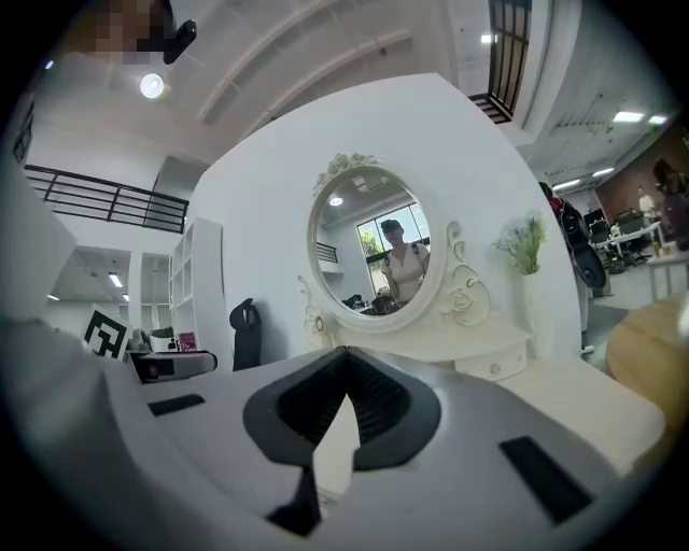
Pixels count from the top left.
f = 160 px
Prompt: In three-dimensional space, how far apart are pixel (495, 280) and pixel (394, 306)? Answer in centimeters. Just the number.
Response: 32.4

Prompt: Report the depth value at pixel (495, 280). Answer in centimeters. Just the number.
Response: 37.0

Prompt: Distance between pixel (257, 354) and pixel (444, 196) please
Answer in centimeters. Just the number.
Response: 94.0

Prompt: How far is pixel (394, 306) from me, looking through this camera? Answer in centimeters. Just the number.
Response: 53.4

